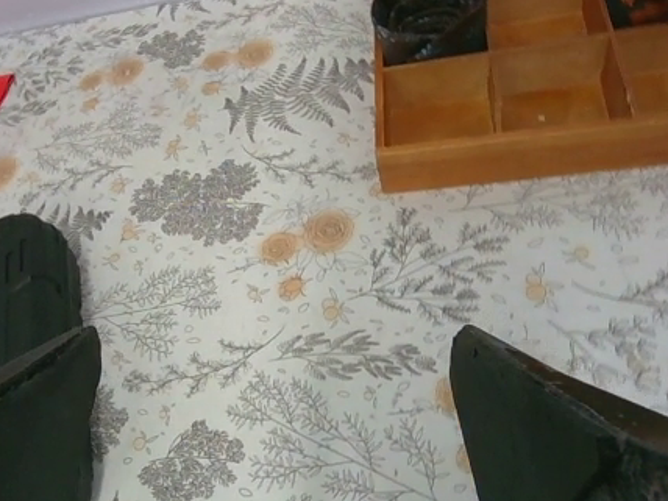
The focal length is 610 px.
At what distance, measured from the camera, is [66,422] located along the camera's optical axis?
121 millimetres

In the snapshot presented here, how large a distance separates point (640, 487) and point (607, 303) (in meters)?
0.357

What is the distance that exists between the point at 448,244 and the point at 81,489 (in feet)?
1.007

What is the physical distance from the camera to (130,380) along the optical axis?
0.440 meters

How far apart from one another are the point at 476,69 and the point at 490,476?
1.353 ft

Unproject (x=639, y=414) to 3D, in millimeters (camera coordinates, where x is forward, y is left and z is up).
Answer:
(95, -45, -25)

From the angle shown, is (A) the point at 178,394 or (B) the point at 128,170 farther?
(B) the point at 128,170

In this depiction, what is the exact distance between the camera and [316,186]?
50.2cm

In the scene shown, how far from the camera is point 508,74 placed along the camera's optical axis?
1.598ft

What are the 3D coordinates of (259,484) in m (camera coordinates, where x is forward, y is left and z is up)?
(0.382, 0.047, -0.149)

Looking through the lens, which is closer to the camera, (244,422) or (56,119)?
(244,422)

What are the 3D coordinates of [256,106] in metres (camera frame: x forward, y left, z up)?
(0.568, 0.073, 0.133)

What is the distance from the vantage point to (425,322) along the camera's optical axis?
1.381ft

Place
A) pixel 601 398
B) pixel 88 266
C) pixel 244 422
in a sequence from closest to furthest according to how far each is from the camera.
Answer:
pixel 601 398
pixel 244 422
pixel 88 266

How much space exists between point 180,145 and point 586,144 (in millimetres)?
340

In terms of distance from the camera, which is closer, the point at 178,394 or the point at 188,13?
the point at 178,394

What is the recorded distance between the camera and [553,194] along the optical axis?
45.4 cm

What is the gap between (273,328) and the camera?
1.444ft

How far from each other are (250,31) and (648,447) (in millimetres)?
617

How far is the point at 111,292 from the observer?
48.7cm

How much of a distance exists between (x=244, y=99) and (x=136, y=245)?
0.176 metres

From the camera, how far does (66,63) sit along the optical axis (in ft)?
2.206

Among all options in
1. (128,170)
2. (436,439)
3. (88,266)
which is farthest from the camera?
(128,170)
